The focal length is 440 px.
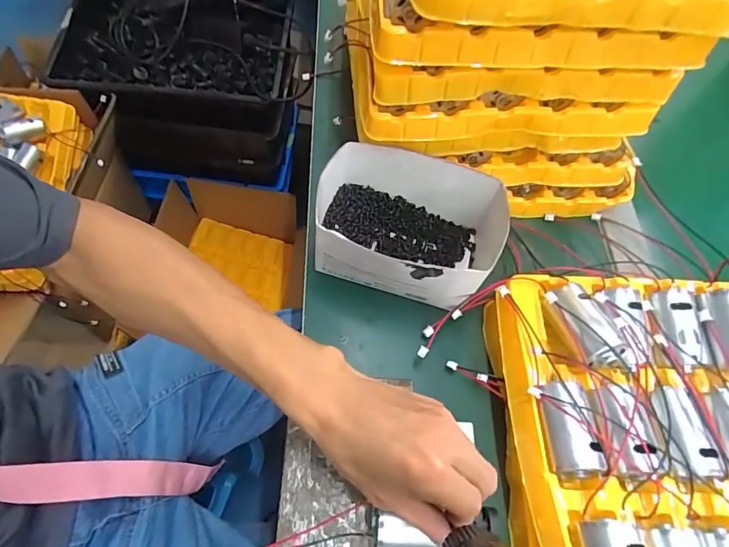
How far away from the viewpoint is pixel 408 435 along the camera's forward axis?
9.47 inches

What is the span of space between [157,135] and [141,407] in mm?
578

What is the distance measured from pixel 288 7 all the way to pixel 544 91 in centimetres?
68.6

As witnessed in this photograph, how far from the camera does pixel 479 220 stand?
0.422 m

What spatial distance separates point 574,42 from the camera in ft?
0.996

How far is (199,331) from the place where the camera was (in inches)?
11.14

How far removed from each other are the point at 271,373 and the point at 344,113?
0.315m

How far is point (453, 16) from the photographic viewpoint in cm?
27.8

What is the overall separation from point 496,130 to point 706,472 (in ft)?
0.925

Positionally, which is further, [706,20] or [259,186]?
[259,186]

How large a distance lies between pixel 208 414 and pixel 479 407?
292 millimetres

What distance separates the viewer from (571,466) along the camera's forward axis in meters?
0.285

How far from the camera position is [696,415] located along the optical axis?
1.021ft

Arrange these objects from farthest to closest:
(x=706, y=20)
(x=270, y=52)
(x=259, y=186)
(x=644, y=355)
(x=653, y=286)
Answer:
(x=259, y=186) > (x=270, y=52) > (x=653, y=286) > (x=644, y=355) > (x=706, y=20)

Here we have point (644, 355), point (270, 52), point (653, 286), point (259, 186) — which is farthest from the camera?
point (259, 186)

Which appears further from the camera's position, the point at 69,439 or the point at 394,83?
the point at 69,439

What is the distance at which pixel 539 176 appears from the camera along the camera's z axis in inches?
16.74

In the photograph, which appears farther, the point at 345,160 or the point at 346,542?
the point at 345,160

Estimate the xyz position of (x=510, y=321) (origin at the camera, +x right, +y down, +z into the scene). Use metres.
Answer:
(0.114, 0.037, 0.351)

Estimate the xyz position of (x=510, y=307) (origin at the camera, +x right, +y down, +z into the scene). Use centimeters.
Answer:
(11.4, 2.7, 35.2)

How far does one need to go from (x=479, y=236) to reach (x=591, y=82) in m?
0.156

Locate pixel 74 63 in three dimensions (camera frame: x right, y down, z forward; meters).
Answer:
(-0.532, -0.382, 0.776)

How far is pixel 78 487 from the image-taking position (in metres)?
0.364
